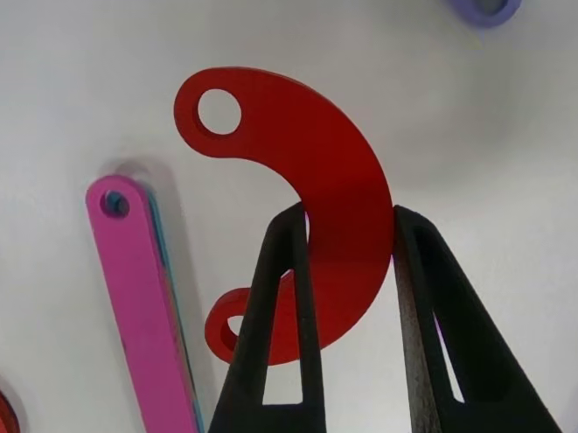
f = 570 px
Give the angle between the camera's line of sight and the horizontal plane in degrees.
68 deg
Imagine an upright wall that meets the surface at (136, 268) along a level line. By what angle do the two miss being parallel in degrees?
87 deg
